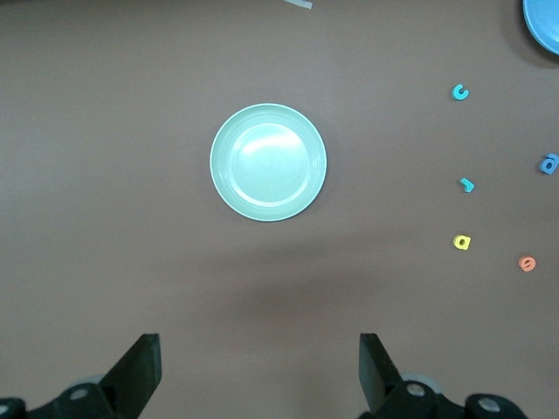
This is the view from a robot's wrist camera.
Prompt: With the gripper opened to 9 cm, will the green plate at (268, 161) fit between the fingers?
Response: No.

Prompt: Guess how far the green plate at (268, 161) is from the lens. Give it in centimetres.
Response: Estimated at 58.5 cm.

